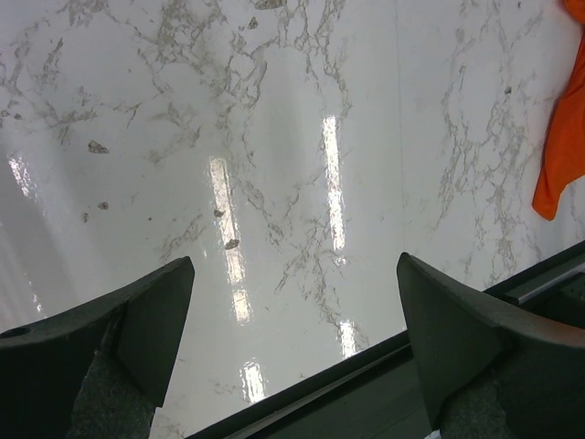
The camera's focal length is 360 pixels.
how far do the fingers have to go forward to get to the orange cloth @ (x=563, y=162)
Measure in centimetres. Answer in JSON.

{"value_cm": 24.9}

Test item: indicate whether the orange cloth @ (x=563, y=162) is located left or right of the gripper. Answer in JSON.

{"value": "right"}

